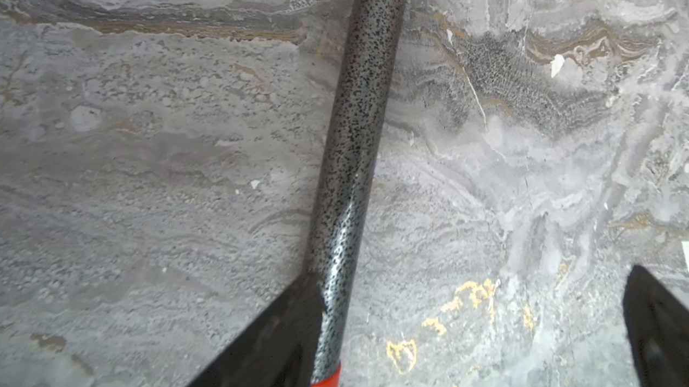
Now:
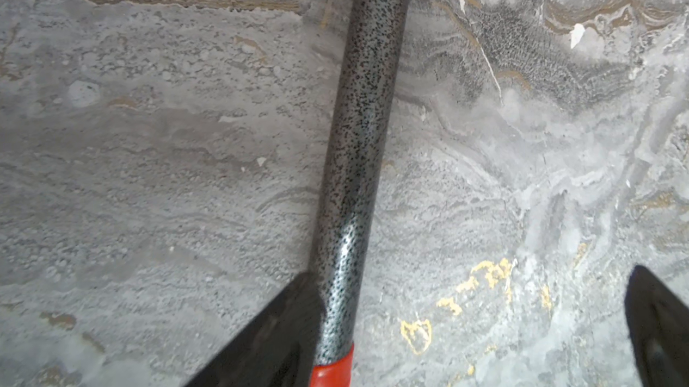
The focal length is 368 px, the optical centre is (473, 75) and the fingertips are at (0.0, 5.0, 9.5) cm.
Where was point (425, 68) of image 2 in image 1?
[414, 95]
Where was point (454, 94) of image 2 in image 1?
[441, 120]
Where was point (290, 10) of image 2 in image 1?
[288, 40]
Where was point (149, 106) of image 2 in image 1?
[148, 130]
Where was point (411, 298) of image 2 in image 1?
[397, 318]
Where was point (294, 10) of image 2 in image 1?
[291, 40]
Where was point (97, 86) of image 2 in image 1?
[98, 111]
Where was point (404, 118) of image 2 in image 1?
[394, 143]
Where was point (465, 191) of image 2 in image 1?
[450, 213]
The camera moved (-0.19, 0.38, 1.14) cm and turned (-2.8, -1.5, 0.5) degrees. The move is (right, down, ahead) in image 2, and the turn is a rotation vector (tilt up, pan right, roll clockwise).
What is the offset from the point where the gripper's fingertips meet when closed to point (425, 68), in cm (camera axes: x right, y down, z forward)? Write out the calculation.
Match in image 1: (414, 95)
Lens distortion: small, but non-square pixels can throw off triangulation
Depth by eye ≈ 17.3 cm
Right of the camera = (x - centre x) * depth / focal length = (425 - 473) * 17.3 / 368 = -2.3 cm
Down from the camera = (y - centre y) * depth / focal length = (68 - 75) * 17.3 / 368 = -0.3 cm
Offset = (right, down, depth) - fingertips = (-2.3, -0.3, 17.3) - (0.0, 5.0, 9.5) = (-2.3, -5.3, 7.8) cm
Between the fingers? no
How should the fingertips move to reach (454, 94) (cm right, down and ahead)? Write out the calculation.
Match in image 1: (441, 120)
Lens distortion: small
With the camera's turn undone = (441, 120) rotated by (2.8, 1.5, -0.5) degrees = (451, 102)
Shift in y = 102 - 94 = 8 px, too small to triangulate
Depth by eye ≈ 17.5 cm
Right of the camera = (x - centre x) * depth / focal length = (454 - 473) * 17.5 / 368 = -0.9 cm
Down from the camera = (y - centre y) * depth / focal length = (94 - 75) * 17.5 / 368 = 0.9 cm
Offset = (right, down, depth) - fingertips = (-0.9, 0.9, 17.5) - (0.0, 5.0, 9.5) = (-0.9, -4.1, 8.0) cm
Between the fingers? no
